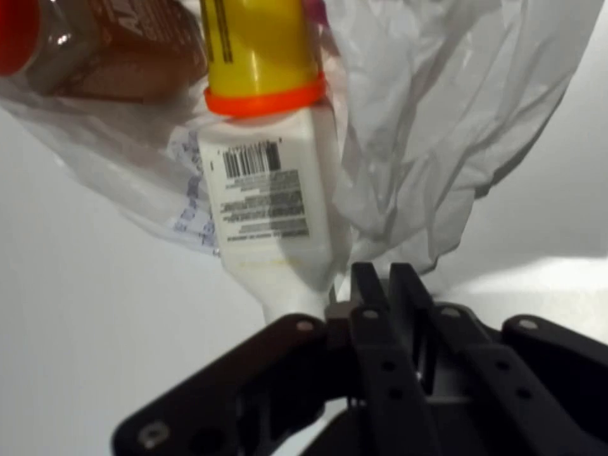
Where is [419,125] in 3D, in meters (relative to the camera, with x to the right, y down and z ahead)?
(0.041, -0.037, 0.166)

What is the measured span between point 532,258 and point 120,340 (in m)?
0.248

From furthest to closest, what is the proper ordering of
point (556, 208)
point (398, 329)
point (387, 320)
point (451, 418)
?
1. point (556, 208)
2. point (398, 329)
3. point (387, 320)
4. point (451, 418)

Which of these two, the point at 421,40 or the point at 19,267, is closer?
the point at 421,40

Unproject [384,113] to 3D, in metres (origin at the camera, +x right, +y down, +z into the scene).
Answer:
(0.026, -0.037, 0.151)

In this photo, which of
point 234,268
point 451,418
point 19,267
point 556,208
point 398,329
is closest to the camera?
point 451,418

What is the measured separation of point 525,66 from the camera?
0.156 m

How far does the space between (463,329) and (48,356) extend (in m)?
0.319

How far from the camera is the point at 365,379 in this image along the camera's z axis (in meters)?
0.093

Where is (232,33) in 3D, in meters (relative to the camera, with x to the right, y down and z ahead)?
(-0.026, -0.070, 0.168)

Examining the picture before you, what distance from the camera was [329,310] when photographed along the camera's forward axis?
18.8cm

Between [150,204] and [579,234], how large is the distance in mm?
181

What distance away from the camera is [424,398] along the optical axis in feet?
0.291

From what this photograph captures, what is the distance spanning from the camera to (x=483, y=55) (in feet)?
0.511

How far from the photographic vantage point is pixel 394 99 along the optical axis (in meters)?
0.150

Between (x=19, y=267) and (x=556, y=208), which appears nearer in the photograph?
(x=556, y=208)

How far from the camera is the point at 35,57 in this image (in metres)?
0.157

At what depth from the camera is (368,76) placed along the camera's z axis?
0.143 m

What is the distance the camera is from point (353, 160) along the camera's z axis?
0.542ft

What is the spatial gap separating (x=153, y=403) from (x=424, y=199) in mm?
125

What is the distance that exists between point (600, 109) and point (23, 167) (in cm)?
32.8

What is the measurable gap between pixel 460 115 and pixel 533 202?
0.054m

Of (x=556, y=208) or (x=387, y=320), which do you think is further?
(x=556, y=208)
